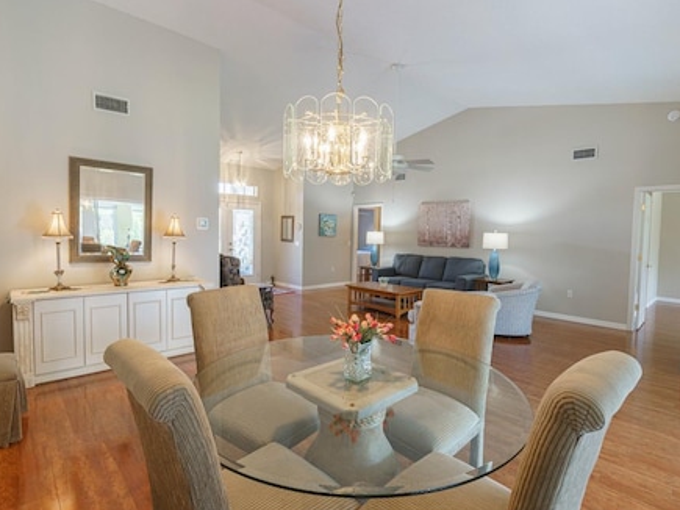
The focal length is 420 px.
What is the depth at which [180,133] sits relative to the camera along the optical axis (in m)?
4.40

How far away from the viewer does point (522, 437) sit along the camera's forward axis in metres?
1.57

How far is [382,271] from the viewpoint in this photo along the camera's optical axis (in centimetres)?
792

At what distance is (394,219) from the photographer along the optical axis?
8.63 m

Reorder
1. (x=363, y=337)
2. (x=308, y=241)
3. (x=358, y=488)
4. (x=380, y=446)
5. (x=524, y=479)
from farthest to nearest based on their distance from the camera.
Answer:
(x=308, y=241) → (x=363, y=337) → (x=380, y=446) → (x=358, y=488) → (x=524, y=479)

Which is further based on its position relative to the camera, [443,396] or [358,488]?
[443,396]

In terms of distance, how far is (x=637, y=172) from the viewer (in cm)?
561

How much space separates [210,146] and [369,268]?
15.1ft

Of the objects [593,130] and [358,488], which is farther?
[593,130]

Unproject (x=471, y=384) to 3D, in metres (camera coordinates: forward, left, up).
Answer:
(2.10, -0.67, -0.66)

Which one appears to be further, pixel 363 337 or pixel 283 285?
pixel 283 285

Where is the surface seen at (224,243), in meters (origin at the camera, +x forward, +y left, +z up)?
(8.77, 2.42, 0.23)

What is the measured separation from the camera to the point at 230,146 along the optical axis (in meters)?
7.45

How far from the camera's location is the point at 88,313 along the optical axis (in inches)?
140

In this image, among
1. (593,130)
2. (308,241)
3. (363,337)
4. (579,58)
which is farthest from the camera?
(308,241)

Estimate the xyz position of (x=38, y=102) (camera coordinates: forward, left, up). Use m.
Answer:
(3.56, 2.52, 1.27)

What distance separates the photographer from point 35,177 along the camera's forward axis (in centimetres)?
358

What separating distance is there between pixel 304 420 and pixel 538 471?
107cm

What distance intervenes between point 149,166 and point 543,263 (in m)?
5.69

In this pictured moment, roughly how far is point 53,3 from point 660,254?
32.5ft

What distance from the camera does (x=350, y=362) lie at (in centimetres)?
194

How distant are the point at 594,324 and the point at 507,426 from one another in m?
5.23

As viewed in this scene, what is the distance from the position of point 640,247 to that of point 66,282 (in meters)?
6.86
